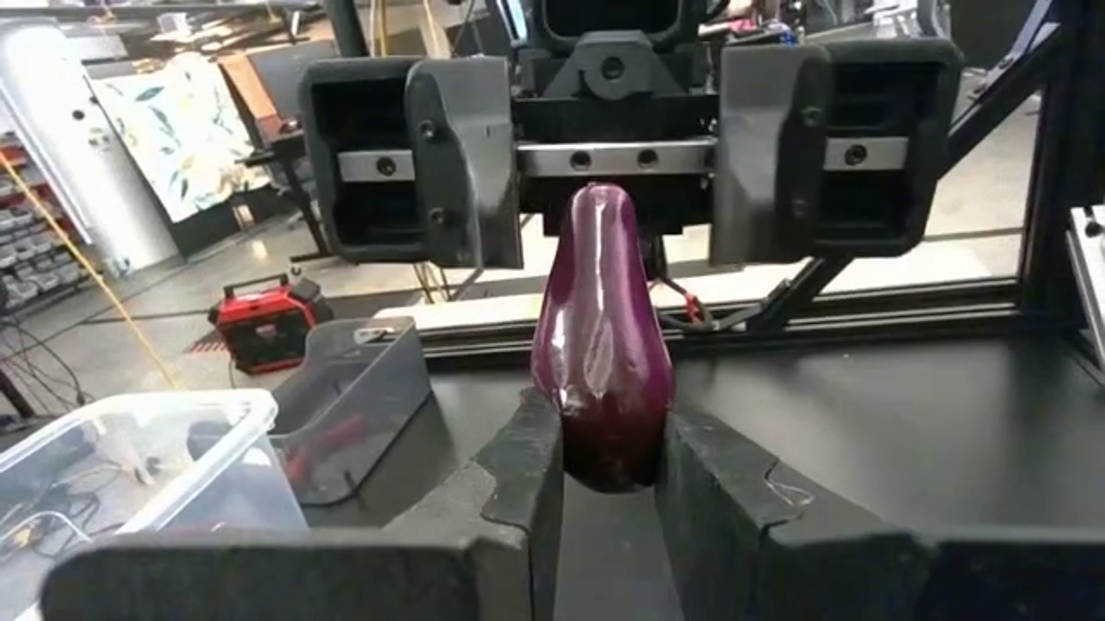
Give your best guess for how wide the purple eggplant at pixel (599, 363) is. Tell me briefly. The width of the purple eggplant at pixel (599, 363) is 2.4 cm.
Please, the length of the purple eggplant at pixel (599, 363)? Tell me briefly. Measured along its longest side, the purple eggplant at pixel (599, 363) is about 5.4 cm.
